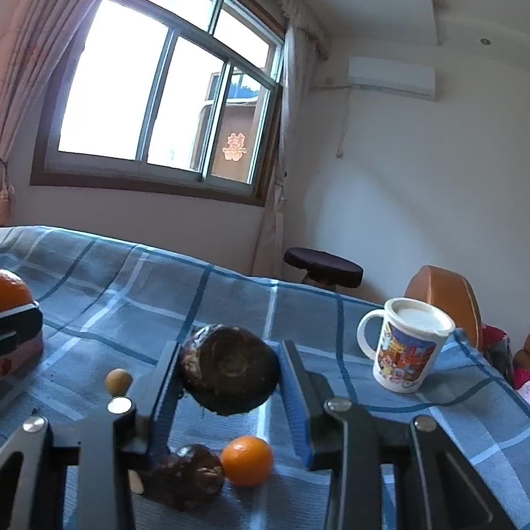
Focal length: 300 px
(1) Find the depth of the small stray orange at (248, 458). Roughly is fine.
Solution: About 16 centimetres.
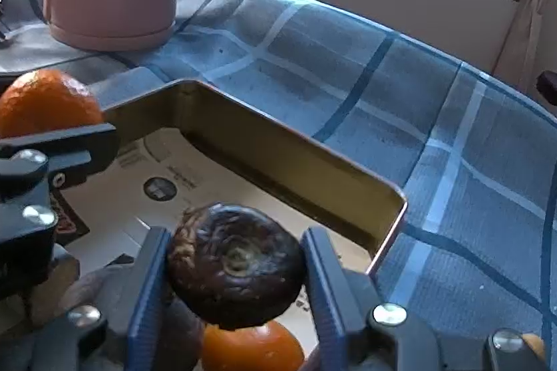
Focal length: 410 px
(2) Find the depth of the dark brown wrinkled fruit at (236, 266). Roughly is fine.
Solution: About 10 centimetres.
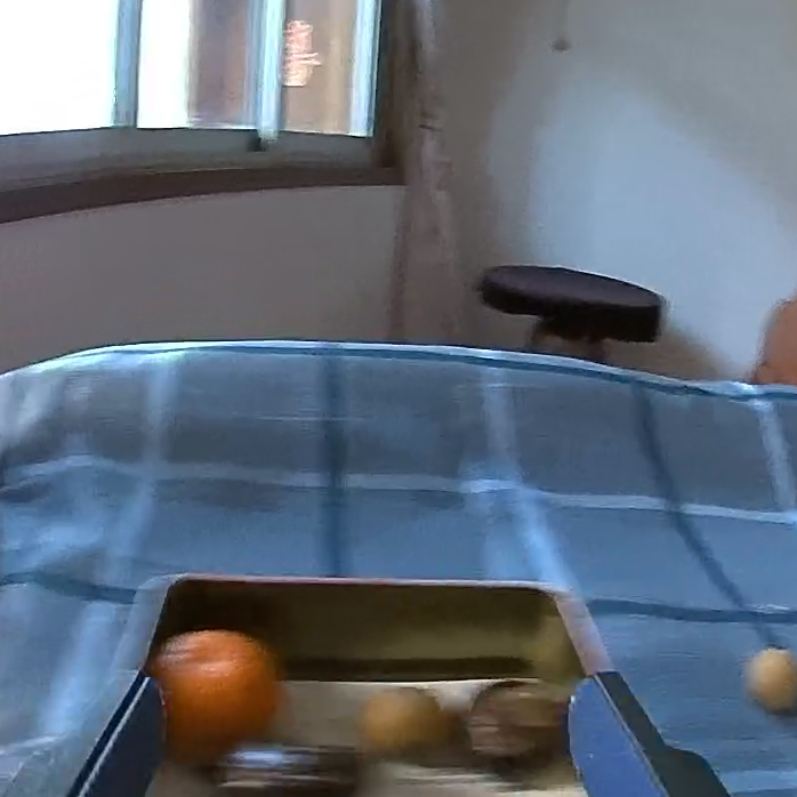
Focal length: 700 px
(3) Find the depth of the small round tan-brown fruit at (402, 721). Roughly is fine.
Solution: About 22 centimetres.
